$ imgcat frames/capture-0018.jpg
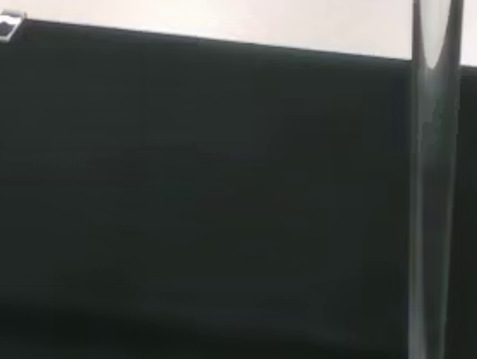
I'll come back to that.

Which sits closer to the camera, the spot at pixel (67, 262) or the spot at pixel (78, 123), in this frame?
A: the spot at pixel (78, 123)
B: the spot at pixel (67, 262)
B
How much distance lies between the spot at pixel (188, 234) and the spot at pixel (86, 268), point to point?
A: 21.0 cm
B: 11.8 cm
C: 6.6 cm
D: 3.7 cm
C
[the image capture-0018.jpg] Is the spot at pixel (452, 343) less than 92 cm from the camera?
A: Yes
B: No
A
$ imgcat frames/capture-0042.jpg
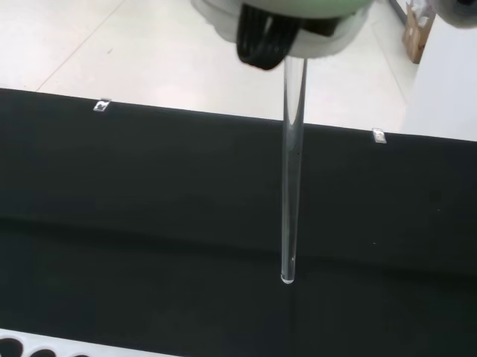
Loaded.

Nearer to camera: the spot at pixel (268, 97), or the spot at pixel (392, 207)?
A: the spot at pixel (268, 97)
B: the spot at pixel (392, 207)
B
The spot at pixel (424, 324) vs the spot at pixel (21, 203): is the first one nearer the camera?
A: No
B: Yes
B
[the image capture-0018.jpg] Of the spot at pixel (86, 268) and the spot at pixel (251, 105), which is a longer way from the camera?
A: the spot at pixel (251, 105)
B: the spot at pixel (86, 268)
A
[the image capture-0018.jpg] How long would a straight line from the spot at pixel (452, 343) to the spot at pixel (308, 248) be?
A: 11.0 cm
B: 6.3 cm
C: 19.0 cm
A
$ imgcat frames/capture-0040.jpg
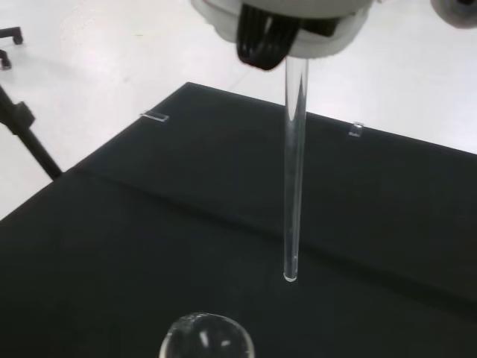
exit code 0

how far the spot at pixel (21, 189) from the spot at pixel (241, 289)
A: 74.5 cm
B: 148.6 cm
B
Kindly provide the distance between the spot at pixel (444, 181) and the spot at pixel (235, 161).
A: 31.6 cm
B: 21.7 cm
A
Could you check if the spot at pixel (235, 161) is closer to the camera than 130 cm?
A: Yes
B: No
A
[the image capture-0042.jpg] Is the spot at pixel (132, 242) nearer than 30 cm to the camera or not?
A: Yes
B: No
B
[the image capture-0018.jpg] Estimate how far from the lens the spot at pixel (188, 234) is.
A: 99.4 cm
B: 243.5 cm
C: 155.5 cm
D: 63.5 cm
D
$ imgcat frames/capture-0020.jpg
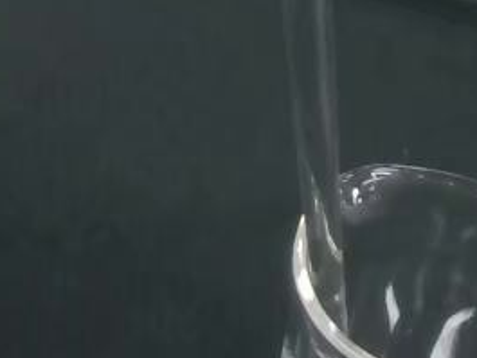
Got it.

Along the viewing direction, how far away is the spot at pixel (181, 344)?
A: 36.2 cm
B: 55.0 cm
A
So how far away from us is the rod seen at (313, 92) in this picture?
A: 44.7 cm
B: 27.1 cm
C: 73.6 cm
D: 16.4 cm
A
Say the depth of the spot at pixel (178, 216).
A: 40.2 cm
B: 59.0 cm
A
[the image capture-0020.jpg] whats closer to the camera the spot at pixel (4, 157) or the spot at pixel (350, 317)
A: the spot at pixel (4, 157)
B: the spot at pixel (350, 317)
B
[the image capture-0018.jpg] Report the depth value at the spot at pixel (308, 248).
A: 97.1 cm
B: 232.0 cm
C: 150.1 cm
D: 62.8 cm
D
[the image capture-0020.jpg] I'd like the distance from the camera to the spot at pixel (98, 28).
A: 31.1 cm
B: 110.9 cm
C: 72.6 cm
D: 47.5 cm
D
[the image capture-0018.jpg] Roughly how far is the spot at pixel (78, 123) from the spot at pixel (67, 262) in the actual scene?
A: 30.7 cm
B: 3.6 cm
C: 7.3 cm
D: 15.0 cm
D
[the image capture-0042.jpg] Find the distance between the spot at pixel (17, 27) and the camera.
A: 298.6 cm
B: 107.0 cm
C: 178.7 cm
A
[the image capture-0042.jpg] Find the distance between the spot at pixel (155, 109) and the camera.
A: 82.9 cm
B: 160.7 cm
A
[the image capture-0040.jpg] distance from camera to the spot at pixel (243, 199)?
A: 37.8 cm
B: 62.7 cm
B
